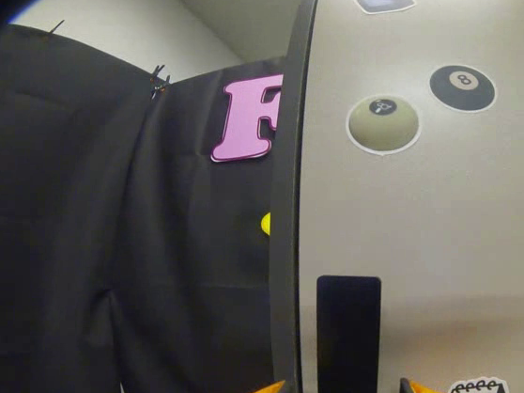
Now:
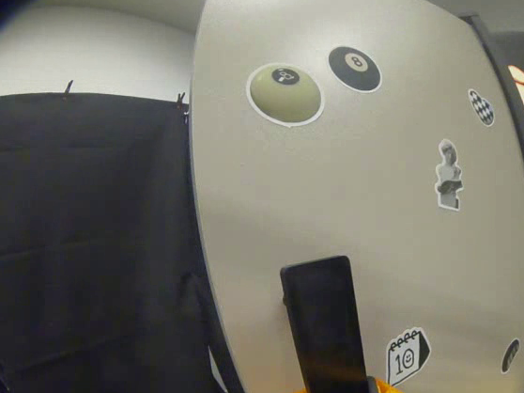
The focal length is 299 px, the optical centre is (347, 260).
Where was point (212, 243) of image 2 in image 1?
moved
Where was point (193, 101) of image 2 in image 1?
moved
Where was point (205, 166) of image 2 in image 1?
moved
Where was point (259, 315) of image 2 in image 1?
moved
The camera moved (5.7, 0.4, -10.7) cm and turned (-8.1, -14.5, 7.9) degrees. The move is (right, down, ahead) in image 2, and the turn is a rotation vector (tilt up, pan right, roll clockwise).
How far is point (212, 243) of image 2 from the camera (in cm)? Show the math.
Match in image 1: it moved, so can't triangulate
Estimated depth ≈ 10.1 cm
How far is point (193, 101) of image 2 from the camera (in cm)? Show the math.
Match in image 1: it moved, so can't triangulate
Estimated depth ≈ 9.3 cm
